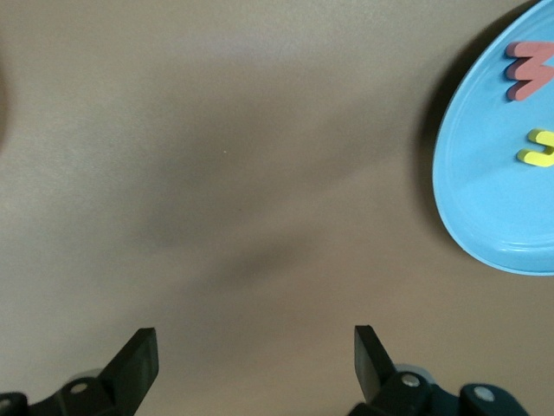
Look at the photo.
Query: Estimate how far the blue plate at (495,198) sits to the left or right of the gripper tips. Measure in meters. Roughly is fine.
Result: Something like 0.17 meters to the right.
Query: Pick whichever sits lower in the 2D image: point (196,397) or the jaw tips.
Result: Point (196,397) is lower in the 2D image.
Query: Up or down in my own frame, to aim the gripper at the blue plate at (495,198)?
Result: Shift up.
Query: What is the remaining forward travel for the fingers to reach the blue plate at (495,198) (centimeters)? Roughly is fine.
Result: The blue plate at (495,198): 9 centimeters.
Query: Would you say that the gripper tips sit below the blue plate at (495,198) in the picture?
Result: Yes.
